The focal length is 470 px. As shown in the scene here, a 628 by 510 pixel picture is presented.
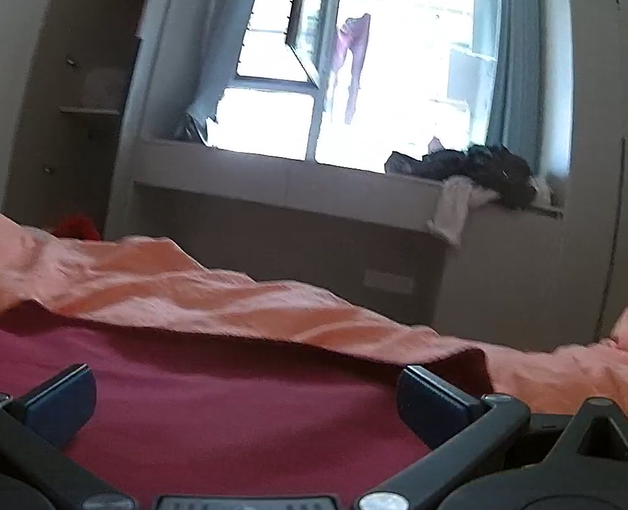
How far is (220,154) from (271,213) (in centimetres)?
54.8

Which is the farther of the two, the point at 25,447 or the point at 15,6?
the point at 15,6

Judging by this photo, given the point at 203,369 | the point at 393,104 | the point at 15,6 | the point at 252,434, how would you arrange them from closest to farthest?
the point at 252,434 → the point at 203,369 → the point at 15,6 → the point at 393,104

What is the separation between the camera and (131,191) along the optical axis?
1.908m

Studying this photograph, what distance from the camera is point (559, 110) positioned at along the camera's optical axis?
73.44 inches

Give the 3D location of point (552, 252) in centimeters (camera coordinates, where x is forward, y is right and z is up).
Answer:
(173.5, 97.4, 1.2)

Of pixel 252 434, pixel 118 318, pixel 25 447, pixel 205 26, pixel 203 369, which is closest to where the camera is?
pixel 25 447

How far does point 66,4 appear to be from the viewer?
1839 mm

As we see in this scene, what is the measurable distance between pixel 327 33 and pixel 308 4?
1.146ft

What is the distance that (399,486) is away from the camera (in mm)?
64

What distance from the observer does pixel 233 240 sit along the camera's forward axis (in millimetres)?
2395

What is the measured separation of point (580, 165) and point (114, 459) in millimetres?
2022

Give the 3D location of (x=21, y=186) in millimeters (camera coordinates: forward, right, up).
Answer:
(1858, -1342, 326)

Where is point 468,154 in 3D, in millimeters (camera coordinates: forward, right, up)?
(1834, 642, 409)

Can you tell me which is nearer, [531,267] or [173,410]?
[173,410]

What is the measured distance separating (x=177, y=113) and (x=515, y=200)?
1620mm

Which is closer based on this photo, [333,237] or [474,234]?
[474,234]

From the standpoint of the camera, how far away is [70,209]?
225.3cm

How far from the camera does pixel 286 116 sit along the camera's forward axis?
256.5cm

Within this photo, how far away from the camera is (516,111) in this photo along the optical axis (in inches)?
85.67

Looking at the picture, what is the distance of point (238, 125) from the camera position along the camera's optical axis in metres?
2.577

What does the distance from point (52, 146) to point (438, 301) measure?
191.0 centimetres

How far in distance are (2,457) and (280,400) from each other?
185 mm
